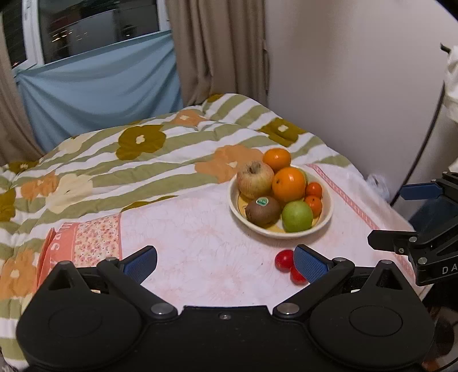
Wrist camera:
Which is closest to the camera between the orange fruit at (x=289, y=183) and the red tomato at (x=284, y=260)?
the red tomato

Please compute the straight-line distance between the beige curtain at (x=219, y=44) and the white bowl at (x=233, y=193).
approximately 44.3 inches

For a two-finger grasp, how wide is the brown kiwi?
approximately 2.3 inches

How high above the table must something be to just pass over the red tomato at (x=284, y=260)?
approximately 1.0 inches

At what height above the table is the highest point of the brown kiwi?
approximately 1.7 inches

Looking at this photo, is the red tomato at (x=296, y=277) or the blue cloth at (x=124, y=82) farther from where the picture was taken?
the blue cloth

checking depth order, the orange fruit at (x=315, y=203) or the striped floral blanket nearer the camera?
the orange fruit

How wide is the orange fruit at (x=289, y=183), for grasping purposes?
approximately 2.2 inches

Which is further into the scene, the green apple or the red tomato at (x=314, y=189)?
the red tomato

